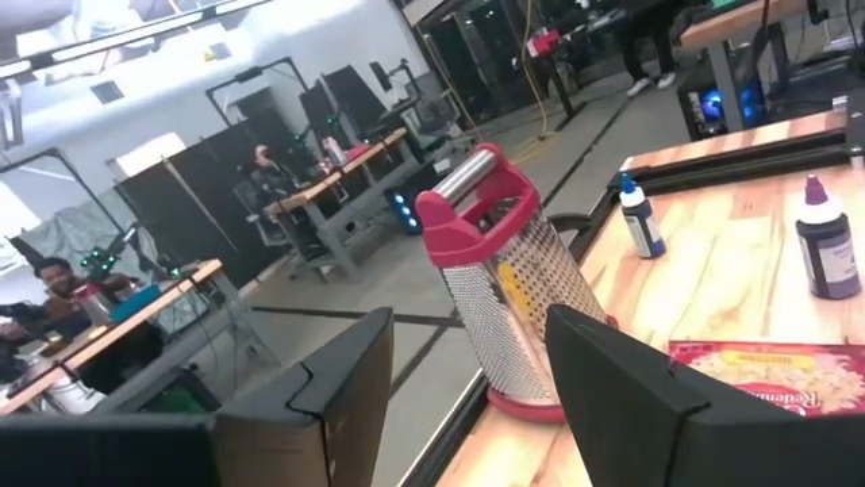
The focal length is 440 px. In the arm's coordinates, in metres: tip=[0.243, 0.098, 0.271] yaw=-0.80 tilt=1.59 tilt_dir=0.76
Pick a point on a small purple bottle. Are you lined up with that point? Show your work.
Small purple bottle: at (821, 223)
Where the gripper would land, going straight down: below the picture
Error right in the picture ~ 0.265 m
Error up in the picture ~ 0.263 m
Picture right, in the arm's axes = (cos(yaw), sin(yaw)) = (cos(-0.80), sin(-0.80)) = (0.697, -0.717)
Picture up, in the arm's axes = (-sin(yaw), cos(yaw)) = (0.717, 0.697)
Move = error right * picture right + error up * picture up = 0.265 * (0.697, -0.717) + 0.263 * (0.717, 0.697) = (0.373, -0.007) m
Goal = tip + move = (0.243, 0.098) + (0.373, -0.007) = (0.616, 0.091) m
Length of the move = sqrt(0.373**2 + (-0.007)**2) = 0.373 m
Lined up (within 0.02 m)? 0.373 >= 0.02, so no
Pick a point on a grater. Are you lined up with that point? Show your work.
Grater: at (496, 250)
Where the gripper would land, going straight down: below the picture
Error right in the picture ~ 0.005 m
Error up in the picture ~ 0.256 m
Picture right, in the arm's axes = (cos(yaw), sin(yaw)) = (cos(-0.80), sin(-0.80)) = (0.697, -0.717)
Picture up, in the arm's axes = (-sin(yaw), cos(yaw)) = (0.717, 0.697)
Move = error right * picture right + error up * picture up = 0.005 * (0.697, -0.717) + 0.256 * (0.717, 0.697) = (0.187, 0.175) m
Goal = tip + move = (0.243, 0.098) + (0.187, 0.175) = (0.430, 0.273) m
Length of the move = sqrt(0.187**2 + 0.175**2) = 0.256 m
Lined up (within 0.02 m)? 0.256 >= 0.02, so no
